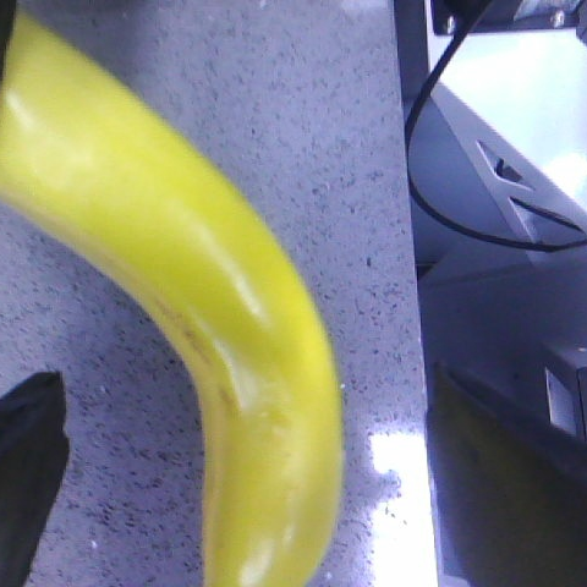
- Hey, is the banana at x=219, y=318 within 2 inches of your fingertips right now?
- yes
